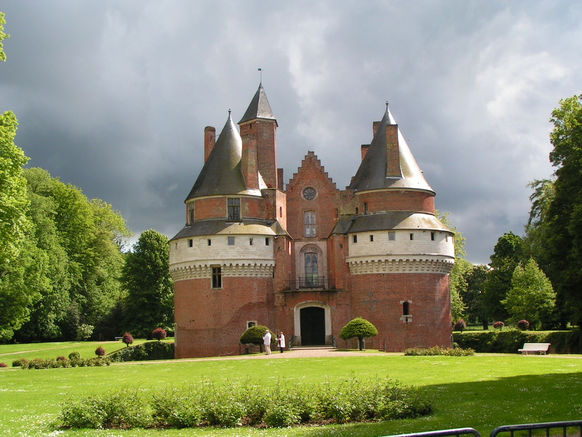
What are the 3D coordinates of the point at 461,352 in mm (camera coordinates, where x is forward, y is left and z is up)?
(29875, -8096, -6354)

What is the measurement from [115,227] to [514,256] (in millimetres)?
48283

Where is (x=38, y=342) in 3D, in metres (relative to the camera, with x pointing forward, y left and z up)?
(58.09, 23.29, -11.38)

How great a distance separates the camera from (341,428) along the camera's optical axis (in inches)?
529

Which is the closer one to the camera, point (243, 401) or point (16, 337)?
point (243, 401)

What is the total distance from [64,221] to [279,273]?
97.6ft

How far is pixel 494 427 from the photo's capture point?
12.1 meters

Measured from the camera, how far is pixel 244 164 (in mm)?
45594

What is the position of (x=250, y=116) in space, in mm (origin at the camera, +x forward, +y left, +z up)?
(48594, 3127, 7868)

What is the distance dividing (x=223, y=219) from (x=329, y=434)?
32249 mm

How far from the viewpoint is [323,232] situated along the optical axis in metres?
47.6

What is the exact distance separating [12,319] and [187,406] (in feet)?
125

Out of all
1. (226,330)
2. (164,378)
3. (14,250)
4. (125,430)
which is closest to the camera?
(125,430)

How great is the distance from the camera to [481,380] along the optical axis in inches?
755

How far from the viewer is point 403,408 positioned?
1423cm

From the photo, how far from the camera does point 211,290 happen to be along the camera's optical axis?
140 feet

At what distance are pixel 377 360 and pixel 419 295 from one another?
1588cm

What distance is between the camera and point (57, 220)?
6303cm

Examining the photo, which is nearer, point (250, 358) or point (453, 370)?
point (453, 370)

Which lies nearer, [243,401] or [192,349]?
[243,401]

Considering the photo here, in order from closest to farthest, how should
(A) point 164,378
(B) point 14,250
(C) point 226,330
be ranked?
1. (A) point 164,378
2. (B) point 14,250
3. (C) point 226,330

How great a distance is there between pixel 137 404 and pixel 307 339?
100 ft

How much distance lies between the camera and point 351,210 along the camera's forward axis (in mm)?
45562
